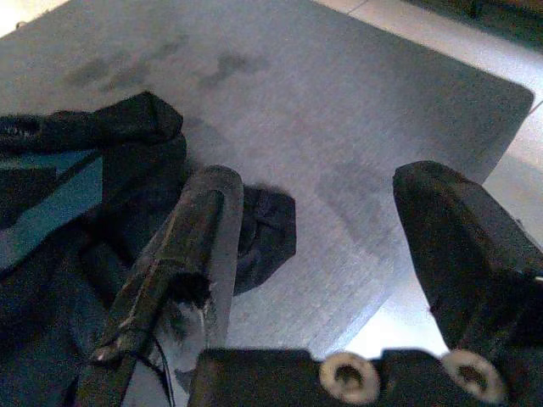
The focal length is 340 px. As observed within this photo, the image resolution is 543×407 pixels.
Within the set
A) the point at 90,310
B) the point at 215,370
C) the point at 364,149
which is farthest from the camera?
the point at 364,149

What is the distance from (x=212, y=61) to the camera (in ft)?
1.06

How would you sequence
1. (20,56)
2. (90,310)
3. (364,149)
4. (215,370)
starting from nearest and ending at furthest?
(215,370) → (90,310) → (364,149) → (20,56)

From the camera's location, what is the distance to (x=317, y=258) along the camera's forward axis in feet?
0.72

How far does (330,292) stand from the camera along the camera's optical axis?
0.21 m

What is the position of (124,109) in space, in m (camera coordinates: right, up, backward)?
(-0.112, 0.069, -0.264)

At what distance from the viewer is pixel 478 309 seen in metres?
0.07

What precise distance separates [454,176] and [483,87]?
0.26 m

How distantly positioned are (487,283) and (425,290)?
2.2 cm

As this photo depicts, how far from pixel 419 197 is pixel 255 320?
14.9 cm

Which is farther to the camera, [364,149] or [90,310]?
[364,149]

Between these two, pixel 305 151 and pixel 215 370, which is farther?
pixel 305 151

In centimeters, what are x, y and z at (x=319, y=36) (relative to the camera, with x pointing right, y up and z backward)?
(4.8, 15.9, -33.3)

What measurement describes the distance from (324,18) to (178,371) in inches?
14.41

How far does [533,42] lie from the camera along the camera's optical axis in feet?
2.74

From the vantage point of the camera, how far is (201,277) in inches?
2.42

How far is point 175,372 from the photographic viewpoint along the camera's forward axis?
64 mm

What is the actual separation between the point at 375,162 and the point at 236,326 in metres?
0.15

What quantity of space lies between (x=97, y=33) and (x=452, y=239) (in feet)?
1.44

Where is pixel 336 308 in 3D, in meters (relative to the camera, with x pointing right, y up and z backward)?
(0.041, -0.067, -0.210)

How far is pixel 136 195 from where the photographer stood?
224mm

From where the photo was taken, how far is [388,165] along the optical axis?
252 millimetres

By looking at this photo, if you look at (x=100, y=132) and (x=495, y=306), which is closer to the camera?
(x=495, y=306)
